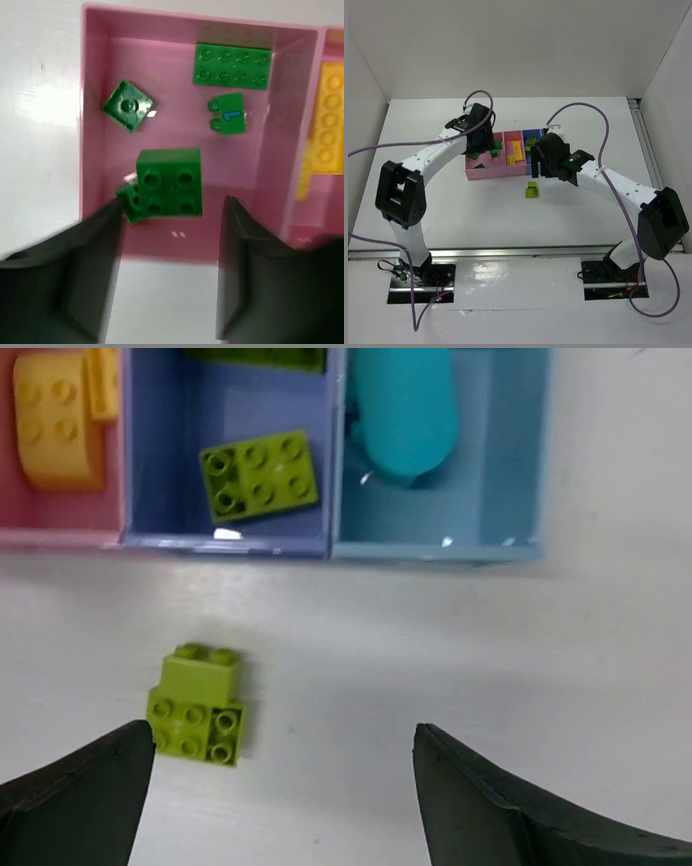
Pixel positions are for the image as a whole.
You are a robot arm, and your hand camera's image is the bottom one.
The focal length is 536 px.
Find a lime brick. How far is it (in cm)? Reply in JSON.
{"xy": [259, 475], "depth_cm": 23.3}
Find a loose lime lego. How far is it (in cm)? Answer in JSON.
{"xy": [197, 714], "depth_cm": 25.1}
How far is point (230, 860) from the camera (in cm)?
28.3
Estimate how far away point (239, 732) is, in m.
0.25
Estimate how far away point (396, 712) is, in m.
0.27
